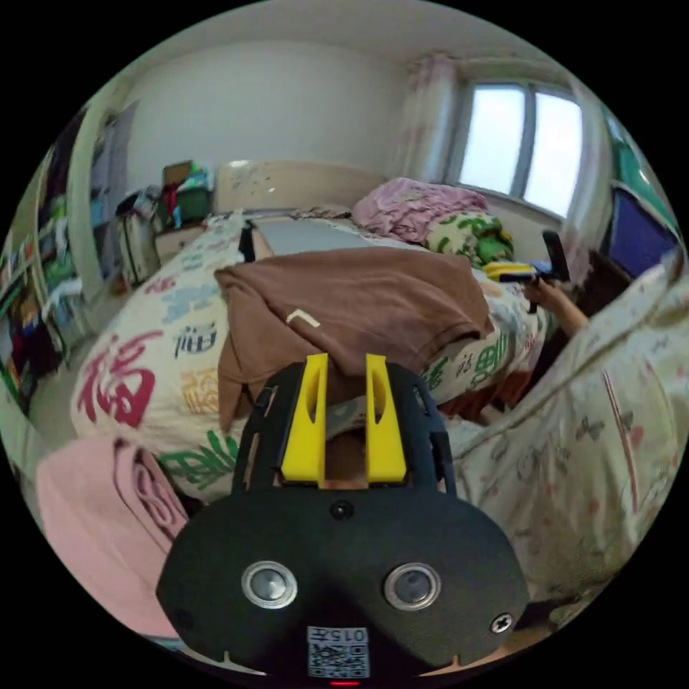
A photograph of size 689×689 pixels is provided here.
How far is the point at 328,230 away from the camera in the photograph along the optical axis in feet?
5.129

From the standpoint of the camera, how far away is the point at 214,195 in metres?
1.827

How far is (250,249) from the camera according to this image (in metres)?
0.895

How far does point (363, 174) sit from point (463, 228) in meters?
2.273

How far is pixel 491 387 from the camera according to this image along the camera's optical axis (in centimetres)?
81.9

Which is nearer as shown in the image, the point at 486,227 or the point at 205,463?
the point at 205,463

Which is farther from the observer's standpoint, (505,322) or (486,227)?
(486,227)

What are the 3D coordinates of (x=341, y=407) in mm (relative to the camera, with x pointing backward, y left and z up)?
(-375, 12, -106)

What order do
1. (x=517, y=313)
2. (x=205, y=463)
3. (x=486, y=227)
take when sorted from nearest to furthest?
(x=205, y=463) → (x=517, y=313) → (x=486, y=227)

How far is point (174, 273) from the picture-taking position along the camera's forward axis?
0.652 m

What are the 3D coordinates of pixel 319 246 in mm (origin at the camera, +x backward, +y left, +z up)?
(-1013, 152, 578)

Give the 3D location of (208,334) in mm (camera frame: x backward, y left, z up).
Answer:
(-377, 303, 39)

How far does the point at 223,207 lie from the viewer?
197.2 centimetres

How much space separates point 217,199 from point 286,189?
963 millimetres

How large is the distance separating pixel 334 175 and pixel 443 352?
3.182 m

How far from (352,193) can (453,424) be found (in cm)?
328.3

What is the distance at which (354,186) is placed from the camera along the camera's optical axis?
8.039 feet

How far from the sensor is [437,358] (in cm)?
46.8

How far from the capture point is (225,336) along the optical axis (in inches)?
14.69

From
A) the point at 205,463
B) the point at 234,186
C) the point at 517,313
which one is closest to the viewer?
the point at 205,463

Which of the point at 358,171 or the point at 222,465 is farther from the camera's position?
the point at 358,171

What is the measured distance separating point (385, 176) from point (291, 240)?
2.751 meters

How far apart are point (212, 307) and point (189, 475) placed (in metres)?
0.411
